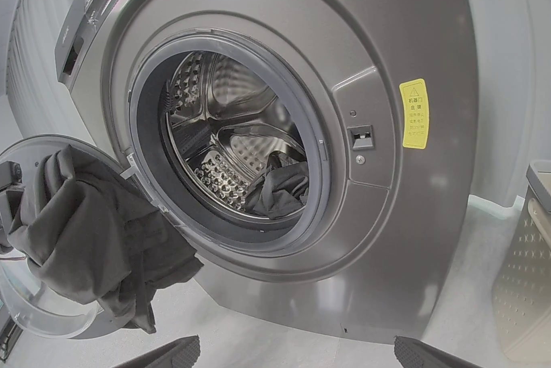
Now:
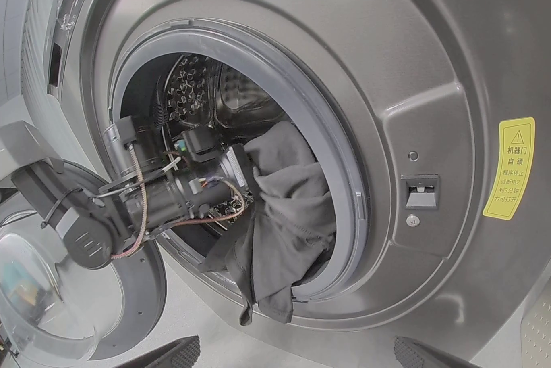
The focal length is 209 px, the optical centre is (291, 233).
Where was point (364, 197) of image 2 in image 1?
[325, 143]
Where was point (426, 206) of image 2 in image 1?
[367, 147]
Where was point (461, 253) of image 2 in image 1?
[399, 181]
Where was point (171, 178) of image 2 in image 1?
moved
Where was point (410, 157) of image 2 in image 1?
[351, 114]
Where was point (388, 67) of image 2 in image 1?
[333, 59]
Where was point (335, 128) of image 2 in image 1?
[303, 98]
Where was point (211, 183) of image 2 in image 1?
moved
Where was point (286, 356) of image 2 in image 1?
[273, 330]
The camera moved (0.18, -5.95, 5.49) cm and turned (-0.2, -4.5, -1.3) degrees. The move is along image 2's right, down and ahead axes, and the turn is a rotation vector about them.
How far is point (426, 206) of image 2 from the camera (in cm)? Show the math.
Same point in image 1: (367, 147)
Lens distortion: too large to triangulate
Estimated depth: about 11.2 cm
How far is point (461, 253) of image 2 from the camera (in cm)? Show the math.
Same point in image 1: (399, 181)
Lens distortion: too large to triangulate
Estimated depth: about 11.4 cm
